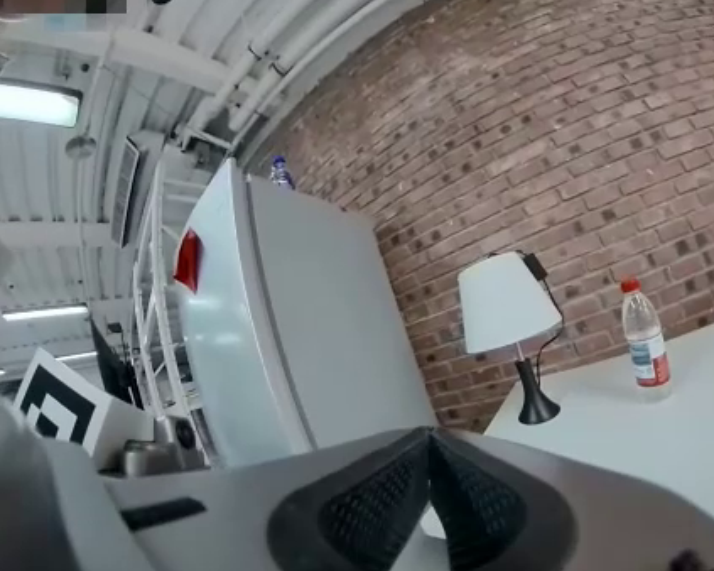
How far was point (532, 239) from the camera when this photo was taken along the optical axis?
2.190 feet

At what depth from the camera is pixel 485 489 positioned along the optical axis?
5.6 centimetres

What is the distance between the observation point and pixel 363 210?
3.658ft

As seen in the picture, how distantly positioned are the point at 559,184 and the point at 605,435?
719 mm

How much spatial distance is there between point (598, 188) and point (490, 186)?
0.355 meters

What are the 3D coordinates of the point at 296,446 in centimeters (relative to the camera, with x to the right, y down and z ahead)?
(-12.8, 29.7, 44.2)

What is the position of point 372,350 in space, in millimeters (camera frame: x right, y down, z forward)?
(39, 187, 727)

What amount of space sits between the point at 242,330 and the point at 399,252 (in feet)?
2.156

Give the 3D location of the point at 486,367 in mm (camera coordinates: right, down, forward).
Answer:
(432, 282, 761)

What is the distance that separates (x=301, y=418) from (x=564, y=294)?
78.1 centimetres

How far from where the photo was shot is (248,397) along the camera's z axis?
0.520 metres

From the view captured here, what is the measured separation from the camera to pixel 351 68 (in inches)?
47.39

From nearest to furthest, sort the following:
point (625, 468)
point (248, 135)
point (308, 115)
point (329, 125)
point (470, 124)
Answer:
point (625, 468) → point (470, 124) → point (329, 125) → point (308, 115) → point (248, 135)

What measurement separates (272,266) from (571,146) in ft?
3.072

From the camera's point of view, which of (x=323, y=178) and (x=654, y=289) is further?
(x=323, y=178)

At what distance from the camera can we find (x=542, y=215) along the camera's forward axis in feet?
2.113

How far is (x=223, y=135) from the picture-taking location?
1625 millimetres

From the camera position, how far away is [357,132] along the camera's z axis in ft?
3.781

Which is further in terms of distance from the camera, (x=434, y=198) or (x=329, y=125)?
(x=329, y=125)

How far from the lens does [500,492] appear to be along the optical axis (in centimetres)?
5.0

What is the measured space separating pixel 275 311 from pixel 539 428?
59.7 cm

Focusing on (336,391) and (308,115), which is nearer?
(336,391)

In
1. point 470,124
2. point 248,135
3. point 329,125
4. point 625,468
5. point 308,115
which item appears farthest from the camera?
point 248,135
